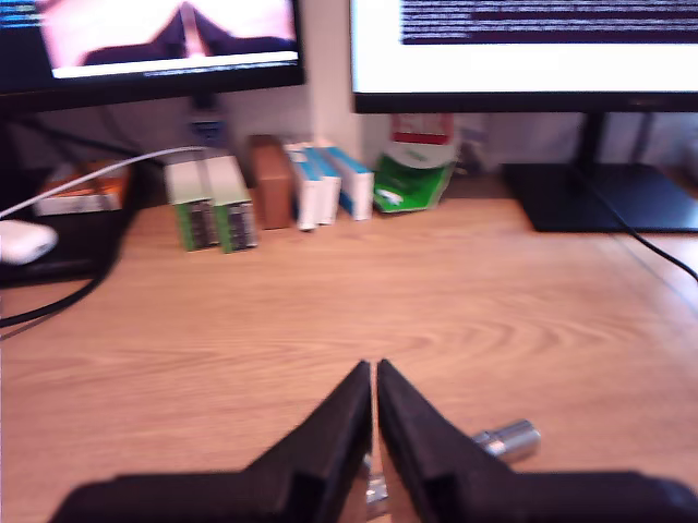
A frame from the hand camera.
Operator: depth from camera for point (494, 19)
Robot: The estimated depth of point (494, 19) from the camera is 424 mm.
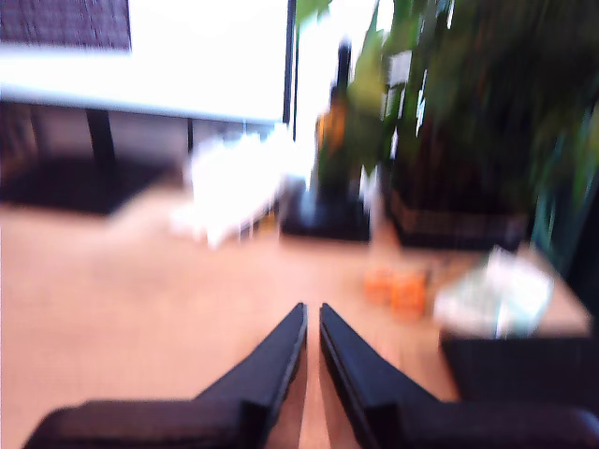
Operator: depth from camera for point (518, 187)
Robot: The estimated depth of point (518, 187) from the camera is 412 mm.
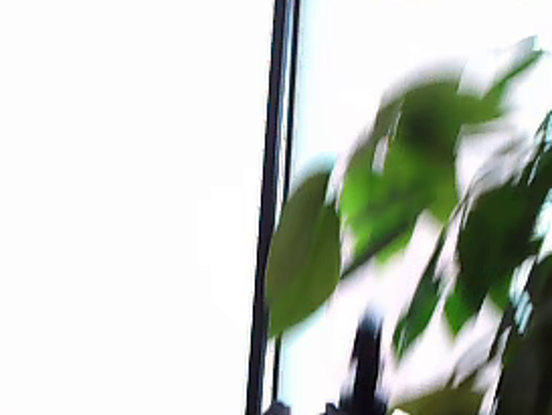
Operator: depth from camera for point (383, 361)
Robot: The estimated depth of point (383, 361) from the camera is 540 mm.
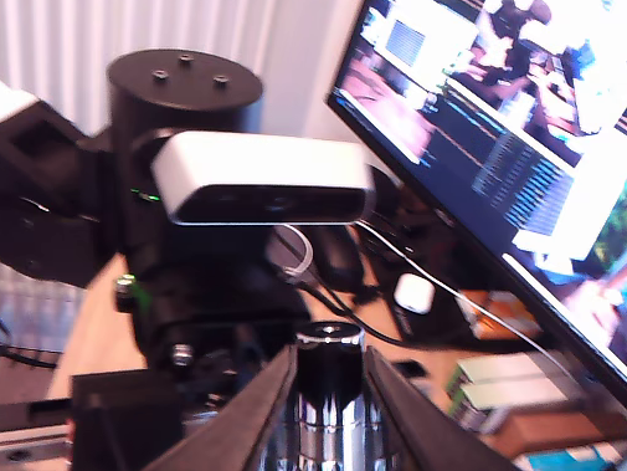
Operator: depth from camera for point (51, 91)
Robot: The estimated depth of point (51, 91) from the camera is 1071 mm.
